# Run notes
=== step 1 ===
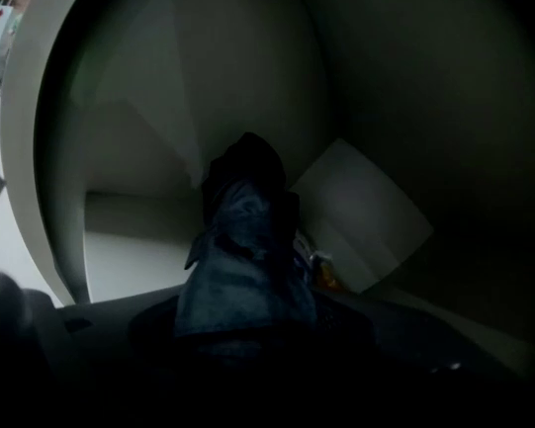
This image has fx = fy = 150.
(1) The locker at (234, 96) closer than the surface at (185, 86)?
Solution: no
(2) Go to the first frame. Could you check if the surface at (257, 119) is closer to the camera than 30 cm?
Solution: yes
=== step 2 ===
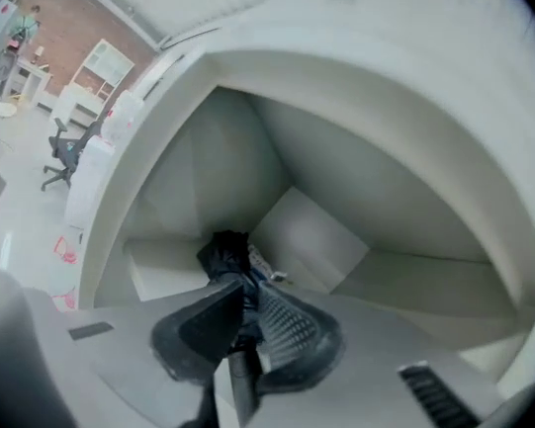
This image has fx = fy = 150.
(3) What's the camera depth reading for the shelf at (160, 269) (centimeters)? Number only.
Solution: 17
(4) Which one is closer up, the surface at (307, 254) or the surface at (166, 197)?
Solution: surface at (166, 197)
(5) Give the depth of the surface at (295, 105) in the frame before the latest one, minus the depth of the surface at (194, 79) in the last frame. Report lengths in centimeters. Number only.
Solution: 9
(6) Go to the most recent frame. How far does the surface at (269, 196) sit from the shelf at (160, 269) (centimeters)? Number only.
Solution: 28
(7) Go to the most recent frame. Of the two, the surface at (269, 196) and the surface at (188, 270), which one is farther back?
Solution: surface at (269, 196)
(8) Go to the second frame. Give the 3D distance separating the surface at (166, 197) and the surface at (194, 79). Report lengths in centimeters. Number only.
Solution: 14
